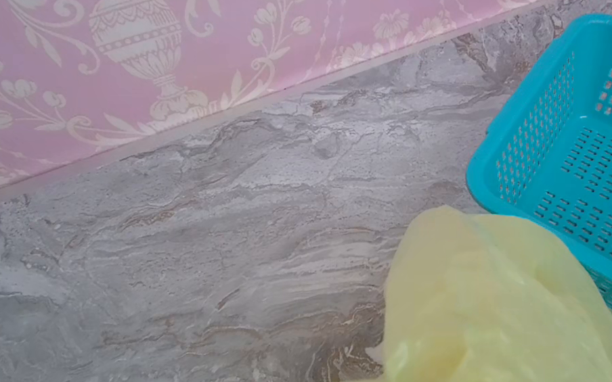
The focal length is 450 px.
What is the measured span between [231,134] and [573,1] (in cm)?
50.3

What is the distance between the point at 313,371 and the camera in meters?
0.392

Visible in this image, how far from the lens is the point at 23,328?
1.567 ft

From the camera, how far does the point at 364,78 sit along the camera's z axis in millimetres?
571

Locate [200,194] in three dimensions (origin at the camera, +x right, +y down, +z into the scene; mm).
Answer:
(-104, 1, 521)

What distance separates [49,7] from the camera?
0.477 metres

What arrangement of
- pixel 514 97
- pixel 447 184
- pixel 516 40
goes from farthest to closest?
pixel 516 40 → pixel 447 184 → pixel 514 97

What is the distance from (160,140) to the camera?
0.578 meters

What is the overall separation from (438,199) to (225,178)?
23.1 cm

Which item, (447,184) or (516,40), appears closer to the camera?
(447,184)

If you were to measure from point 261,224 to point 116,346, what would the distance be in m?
0.151

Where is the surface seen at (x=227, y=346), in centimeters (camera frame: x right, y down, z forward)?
(-6.1, 12.2, 42.2)

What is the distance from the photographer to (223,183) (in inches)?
20.56

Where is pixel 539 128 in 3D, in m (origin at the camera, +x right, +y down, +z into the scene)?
(0.224, -0.056, 0.400)

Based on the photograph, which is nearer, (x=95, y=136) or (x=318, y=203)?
(x=318, y=203)

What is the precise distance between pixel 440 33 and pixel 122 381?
503 millimetres

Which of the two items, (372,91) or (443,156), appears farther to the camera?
(372,91)

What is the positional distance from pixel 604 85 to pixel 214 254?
43.6 centimetres

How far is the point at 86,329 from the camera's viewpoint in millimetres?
463

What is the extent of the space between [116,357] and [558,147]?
1.500 ft

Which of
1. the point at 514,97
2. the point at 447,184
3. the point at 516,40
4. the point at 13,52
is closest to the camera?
the point at 514,97

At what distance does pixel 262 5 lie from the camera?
52.0 cm

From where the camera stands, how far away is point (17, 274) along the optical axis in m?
0.513
